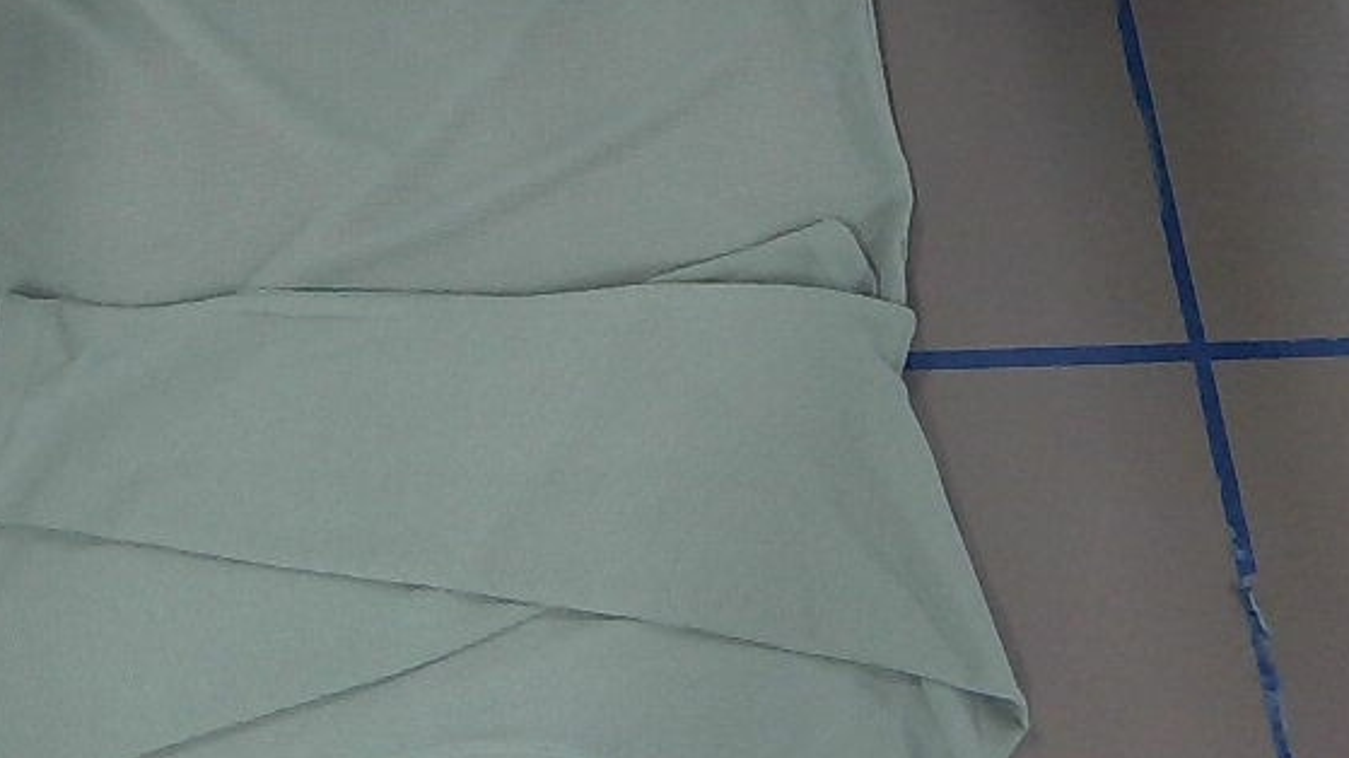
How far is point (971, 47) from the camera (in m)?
0.93
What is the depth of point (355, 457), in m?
0.81
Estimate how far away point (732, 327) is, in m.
0.83
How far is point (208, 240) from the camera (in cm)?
85.5
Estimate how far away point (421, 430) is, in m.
0.81
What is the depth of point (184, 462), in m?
0.80
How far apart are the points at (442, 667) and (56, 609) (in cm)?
18.2
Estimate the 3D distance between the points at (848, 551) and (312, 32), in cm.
39.1
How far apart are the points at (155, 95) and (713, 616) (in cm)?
39.3
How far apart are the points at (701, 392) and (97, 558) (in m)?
0.30
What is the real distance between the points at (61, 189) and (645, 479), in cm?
33.7
